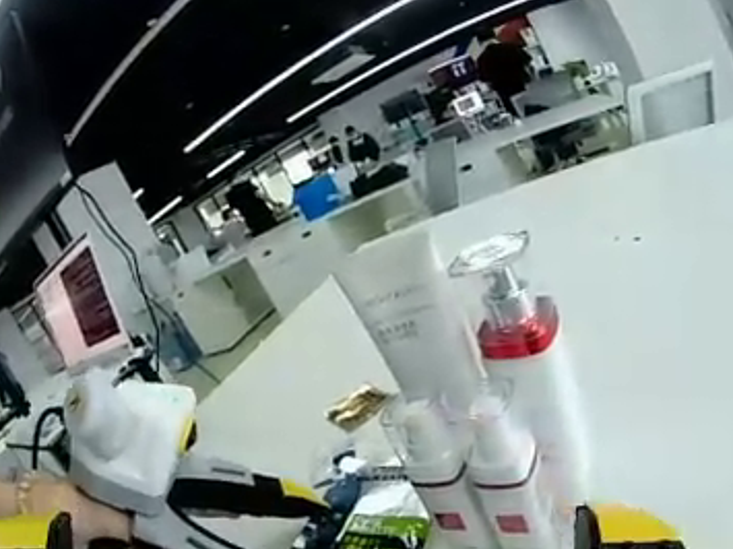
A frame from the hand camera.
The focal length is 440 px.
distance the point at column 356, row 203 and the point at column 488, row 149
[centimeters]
approx. 89.7 centimeters
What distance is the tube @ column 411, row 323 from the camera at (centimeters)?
approx. 22.5 centimeters
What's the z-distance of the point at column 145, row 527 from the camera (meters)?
approx. 0.196 meters
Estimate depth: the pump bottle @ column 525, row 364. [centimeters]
approx. 19.3 centimeters
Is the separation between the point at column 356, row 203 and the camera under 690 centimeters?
yes
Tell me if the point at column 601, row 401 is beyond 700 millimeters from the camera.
no
